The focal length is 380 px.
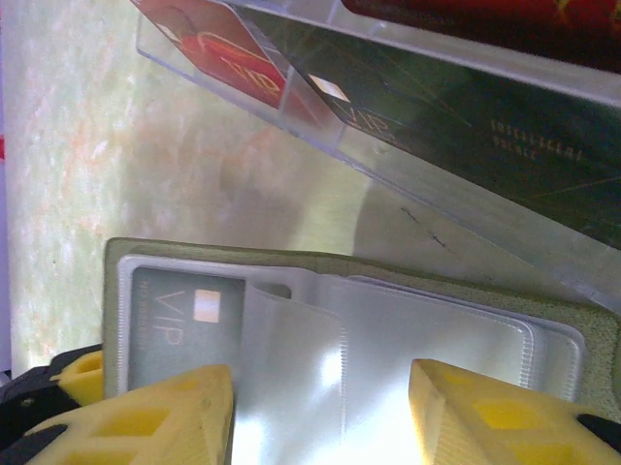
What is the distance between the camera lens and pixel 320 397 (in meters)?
0.104

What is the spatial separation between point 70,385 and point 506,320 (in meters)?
0.173

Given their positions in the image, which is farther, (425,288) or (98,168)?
(98,168)

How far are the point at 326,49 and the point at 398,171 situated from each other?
5.0 cm

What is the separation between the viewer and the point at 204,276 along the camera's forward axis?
12.2 centimetres

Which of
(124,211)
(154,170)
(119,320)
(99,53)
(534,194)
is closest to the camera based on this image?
(534,194)

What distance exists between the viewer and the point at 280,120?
0.151 meters

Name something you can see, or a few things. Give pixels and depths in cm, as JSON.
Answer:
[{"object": "sleeve", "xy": [171, 320], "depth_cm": 12.3}]

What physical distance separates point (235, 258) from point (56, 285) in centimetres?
30.9

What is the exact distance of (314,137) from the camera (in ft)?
0.458

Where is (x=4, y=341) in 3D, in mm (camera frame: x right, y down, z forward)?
(-445, 156, 538)

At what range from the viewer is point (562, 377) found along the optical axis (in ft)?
0.299

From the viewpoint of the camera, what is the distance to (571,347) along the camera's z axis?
9.0cm

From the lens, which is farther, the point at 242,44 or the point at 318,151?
the point at 318,151

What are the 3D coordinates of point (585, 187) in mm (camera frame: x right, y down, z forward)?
(48, -8, 65)

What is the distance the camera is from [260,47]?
0.100 m

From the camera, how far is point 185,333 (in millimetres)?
123

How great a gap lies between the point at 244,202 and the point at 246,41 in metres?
0.077
